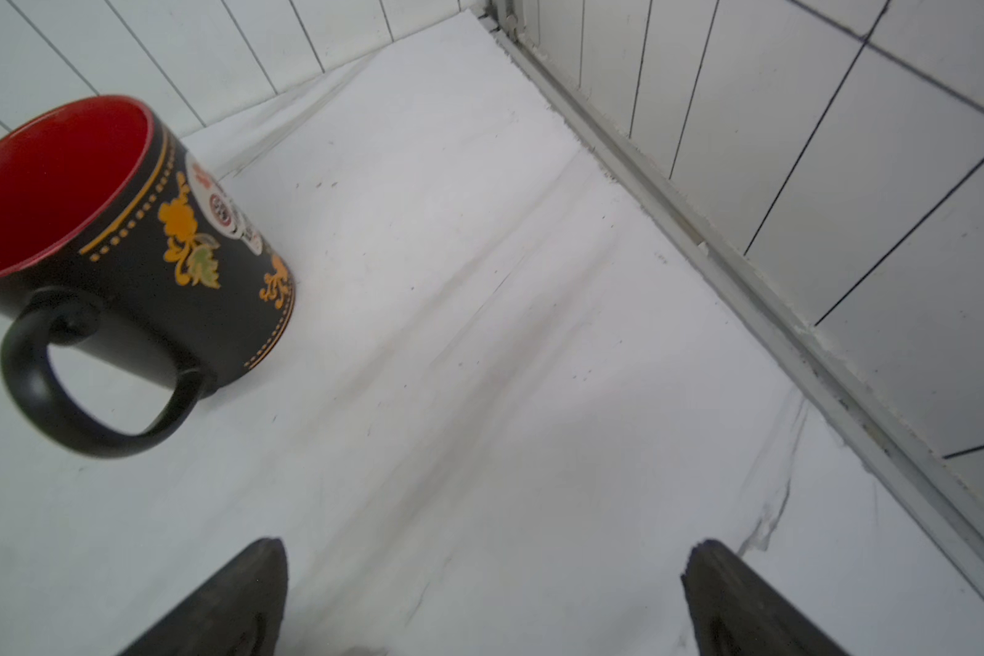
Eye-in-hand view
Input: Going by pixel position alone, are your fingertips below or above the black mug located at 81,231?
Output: below
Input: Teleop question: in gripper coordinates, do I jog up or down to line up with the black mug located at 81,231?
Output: up
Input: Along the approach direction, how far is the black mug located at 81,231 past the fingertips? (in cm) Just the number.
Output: 8.9
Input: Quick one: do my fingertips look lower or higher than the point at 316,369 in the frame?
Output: lower
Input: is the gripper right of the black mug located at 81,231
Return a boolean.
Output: true
